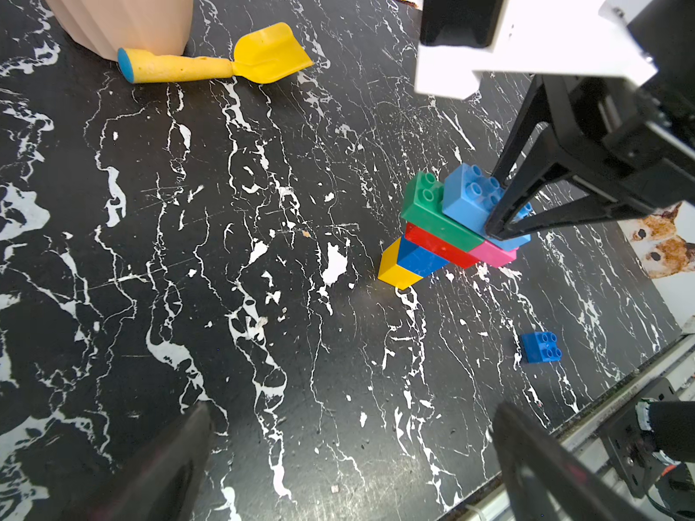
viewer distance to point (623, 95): 0.106 meters
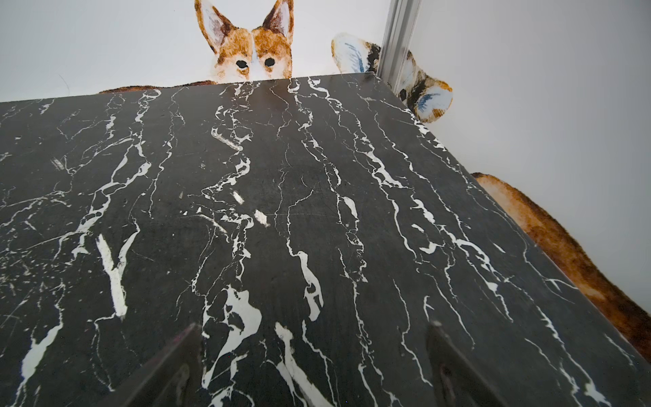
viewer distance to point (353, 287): 0.177 meters
